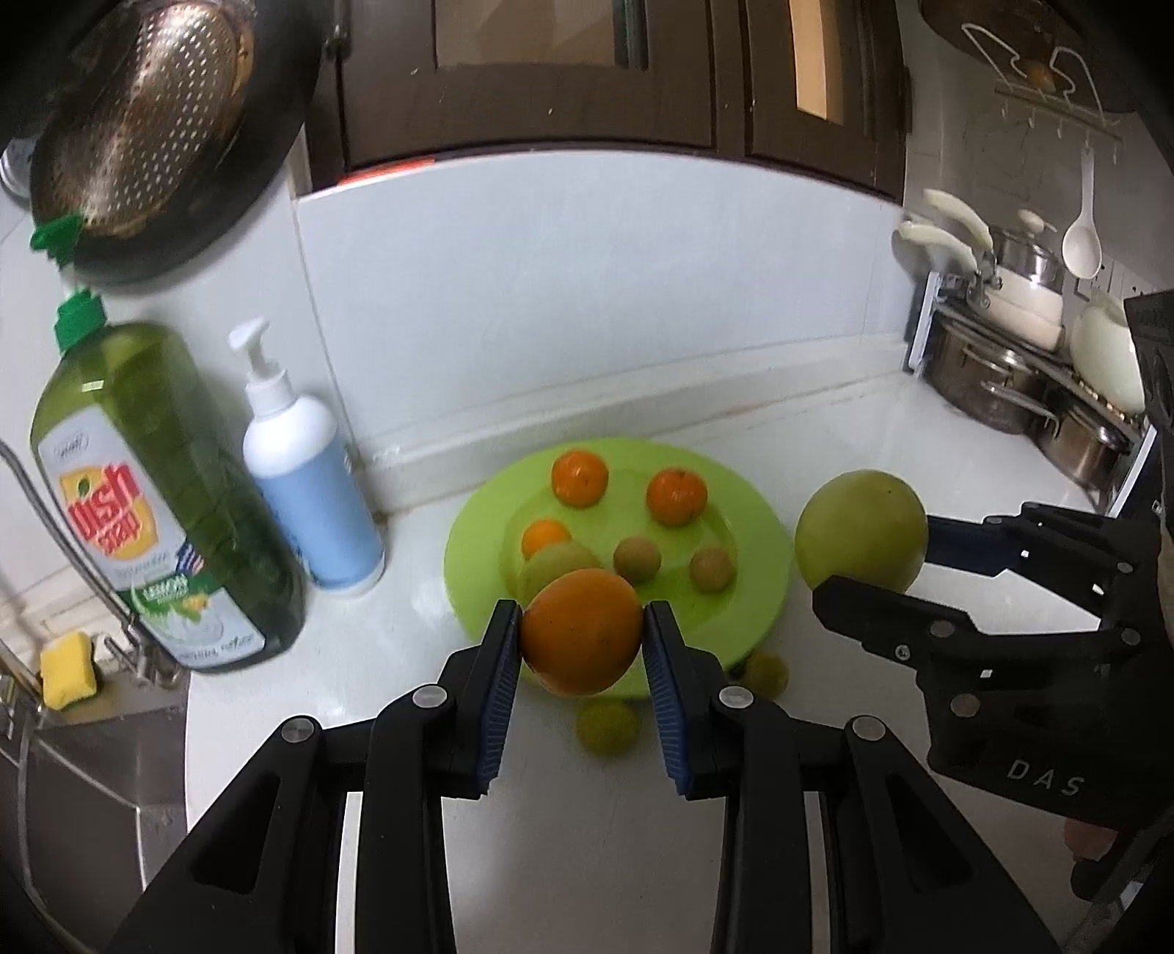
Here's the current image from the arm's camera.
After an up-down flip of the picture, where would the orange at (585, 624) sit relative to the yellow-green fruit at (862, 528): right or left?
Left.
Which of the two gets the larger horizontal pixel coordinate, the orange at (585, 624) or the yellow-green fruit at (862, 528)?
The yellow-green fruit.
